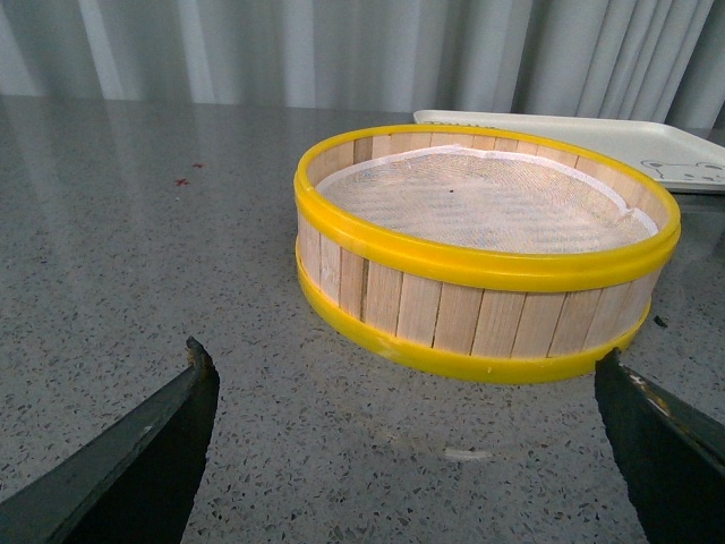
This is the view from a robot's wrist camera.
[request] Which one is deeper in the image, point (304,508) or point (196,108)?
[reply] Point (196,108)
[request] Could you check which is nearer to the camera, point (65,353) or point (287,254)?
[reply] Point (65,353)
[request] Using depth, how far is point (276,82) from point (196,108)?
[reply] ~5.1 inches
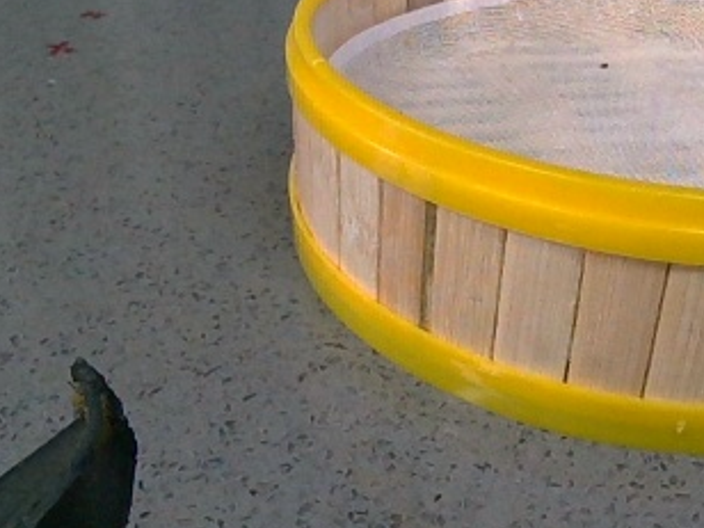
[request] Which one is deeper in the image, point (172,229) or point (190,334)?
[reply] Point (172,229)
[request] Could you check which is nearer to the camera, point (369,302) or point (193,181)?
[reply] Point (369,302)
[request] Using depth, how far is point (190,334) from point (536,76)?
[reply] ~6.3 inches
